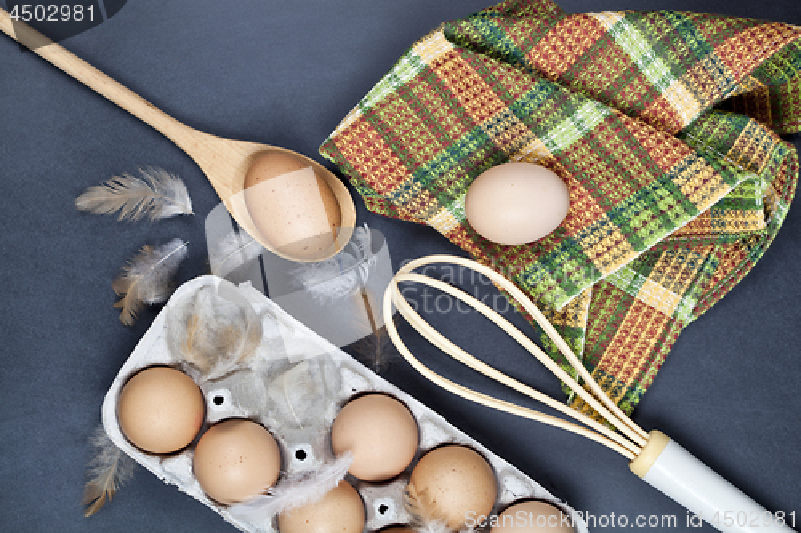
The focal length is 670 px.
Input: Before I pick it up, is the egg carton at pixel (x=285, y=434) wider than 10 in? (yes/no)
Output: No
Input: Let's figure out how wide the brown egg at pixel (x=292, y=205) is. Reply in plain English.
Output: Looks like 1.7 in.
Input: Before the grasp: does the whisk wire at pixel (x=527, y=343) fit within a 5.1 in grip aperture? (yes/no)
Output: Yes
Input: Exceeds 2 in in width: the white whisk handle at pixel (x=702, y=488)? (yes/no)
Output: No
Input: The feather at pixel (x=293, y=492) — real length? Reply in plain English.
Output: 2.4 in or so.
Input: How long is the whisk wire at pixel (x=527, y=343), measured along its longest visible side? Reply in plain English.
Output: Maybe 6.2 in.
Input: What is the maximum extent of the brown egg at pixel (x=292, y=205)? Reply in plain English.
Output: Roughly 2.4 in.
